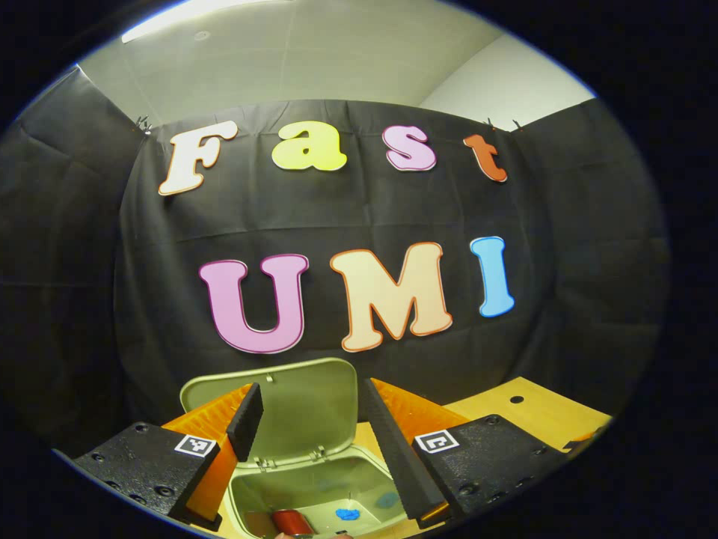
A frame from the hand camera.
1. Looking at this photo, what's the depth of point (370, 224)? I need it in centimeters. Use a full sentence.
Point (370, 224) has a depth from the camera of 63.2 centimeters.
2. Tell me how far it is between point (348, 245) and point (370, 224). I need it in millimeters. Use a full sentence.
The straight-line distance between point (348, 245) and point (370, 224) is 88 millimeters.
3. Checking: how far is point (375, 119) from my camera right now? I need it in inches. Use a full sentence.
From where the picture was taken, point (375, 119) is about 26.5 inches away.
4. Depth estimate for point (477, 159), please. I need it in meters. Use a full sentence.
Looking through the camera, point (477, 159) is about 0.751 meters away.
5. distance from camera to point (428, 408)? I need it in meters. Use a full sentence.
The z-distance from the camera to point (428, 408) is 0.098 meters.
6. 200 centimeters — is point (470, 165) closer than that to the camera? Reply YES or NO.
YES
